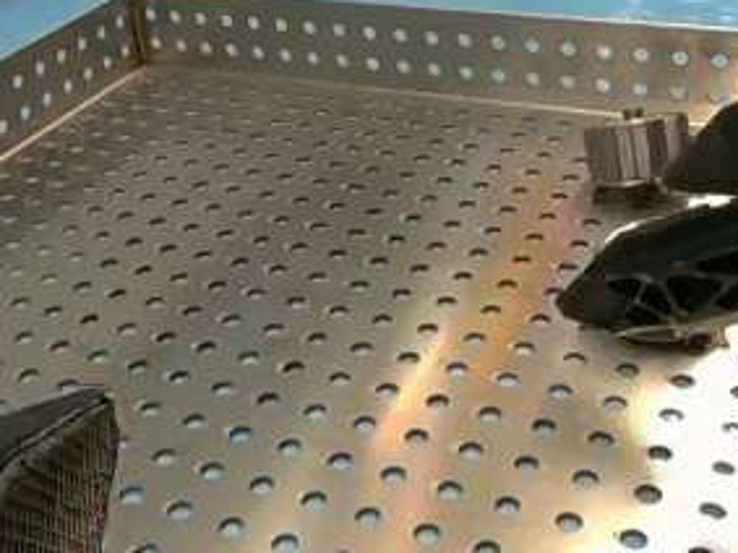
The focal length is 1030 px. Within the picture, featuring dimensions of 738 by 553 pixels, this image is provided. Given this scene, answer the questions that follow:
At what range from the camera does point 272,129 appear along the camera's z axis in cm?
41.7

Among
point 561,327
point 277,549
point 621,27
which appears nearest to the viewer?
point 277,549

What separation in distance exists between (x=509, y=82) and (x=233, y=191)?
124 mm

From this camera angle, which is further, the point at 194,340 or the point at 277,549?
the point at 194,340

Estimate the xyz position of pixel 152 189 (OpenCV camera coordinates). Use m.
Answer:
(-0.080, -0.032, 0.382)

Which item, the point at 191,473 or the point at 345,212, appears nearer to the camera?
the point at 191,473

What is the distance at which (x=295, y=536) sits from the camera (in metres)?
0.236

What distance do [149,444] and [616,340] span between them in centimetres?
12.9

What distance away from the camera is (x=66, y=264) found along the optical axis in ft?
1.117

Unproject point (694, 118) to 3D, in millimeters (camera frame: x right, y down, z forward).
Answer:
(125, -60, 394)

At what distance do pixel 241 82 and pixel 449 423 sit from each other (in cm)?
24.9

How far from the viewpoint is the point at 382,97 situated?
436mm

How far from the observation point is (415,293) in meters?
0.312

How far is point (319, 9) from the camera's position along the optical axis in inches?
17.39

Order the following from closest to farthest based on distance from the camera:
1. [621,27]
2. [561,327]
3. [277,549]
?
[277,549]
[561,327]
[621,27]

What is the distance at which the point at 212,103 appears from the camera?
0.447 meters

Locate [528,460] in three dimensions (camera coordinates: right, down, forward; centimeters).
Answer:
(3.9, 4.5, 25.2)

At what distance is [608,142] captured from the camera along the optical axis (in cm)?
34.7

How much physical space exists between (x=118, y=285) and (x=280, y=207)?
6.5 cm

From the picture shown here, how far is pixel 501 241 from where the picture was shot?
332mm

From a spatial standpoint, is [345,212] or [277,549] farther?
[345,212]

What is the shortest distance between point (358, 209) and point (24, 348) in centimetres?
11.9

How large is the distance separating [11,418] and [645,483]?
183mm
